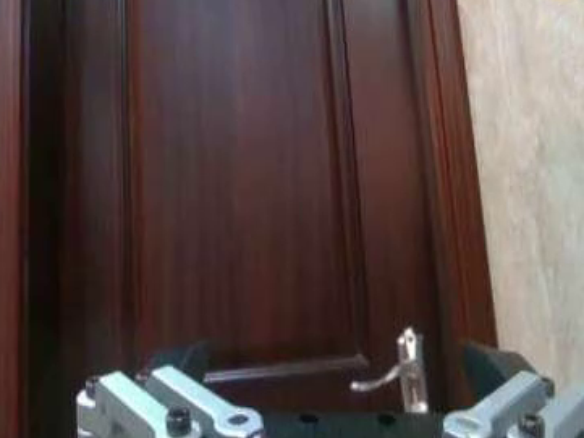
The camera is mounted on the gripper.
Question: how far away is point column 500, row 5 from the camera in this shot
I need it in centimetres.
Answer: Estimated at 82 cm.

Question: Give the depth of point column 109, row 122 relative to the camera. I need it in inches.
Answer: It's about 40 in away.

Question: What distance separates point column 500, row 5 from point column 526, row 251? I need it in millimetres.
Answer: The distance is about 300 mm.

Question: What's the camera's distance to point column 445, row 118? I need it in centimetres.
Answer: About 81 cm from the camera.

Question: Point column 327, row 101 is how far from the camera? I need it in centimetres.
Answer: Maybe 96 cm.

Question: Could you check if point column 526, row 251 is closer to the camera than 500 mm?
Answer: No.

